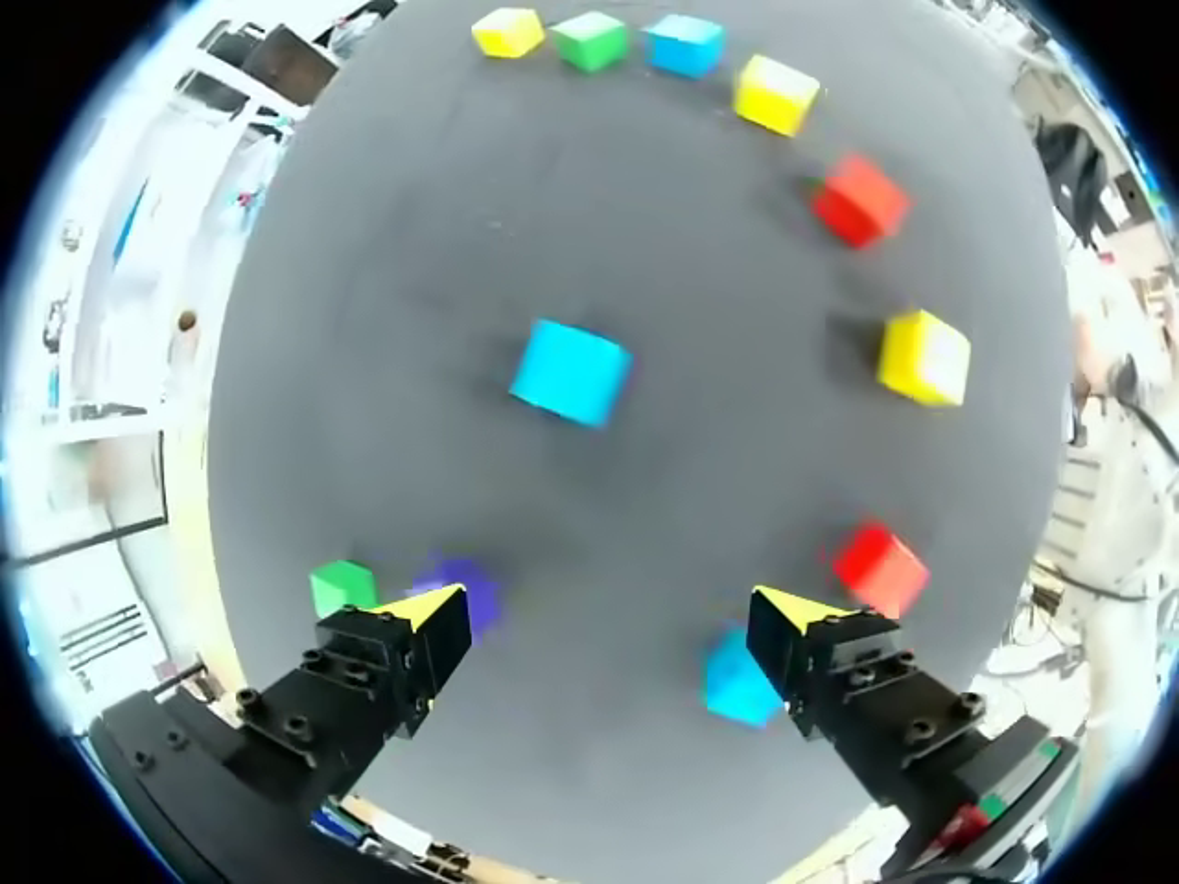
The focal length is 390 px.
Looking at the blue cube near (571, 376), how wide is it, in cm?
3.7
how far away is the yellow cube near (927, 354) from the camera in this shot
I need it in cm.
11.3
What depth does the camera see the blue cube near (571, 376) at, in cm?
13.4
